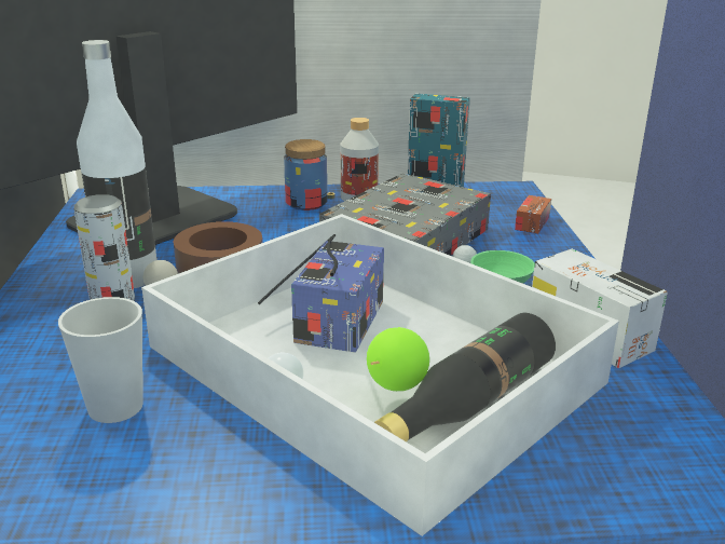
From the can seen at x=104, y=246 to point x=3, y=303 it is 16.8 cm.
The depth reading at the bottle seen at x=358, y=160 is 122.2 cm.
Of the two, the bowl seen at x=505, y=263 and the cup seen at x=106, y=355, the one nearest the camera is the cup.
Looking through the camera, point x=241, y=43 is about 120.7 cm away.
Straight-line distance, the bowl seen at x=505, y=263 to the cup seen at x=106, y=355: 54.6 cm.
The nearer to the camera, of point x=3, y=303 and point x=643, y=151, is point x=3, y=303.
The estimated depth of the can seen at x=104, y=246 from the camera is 88.5 cm.
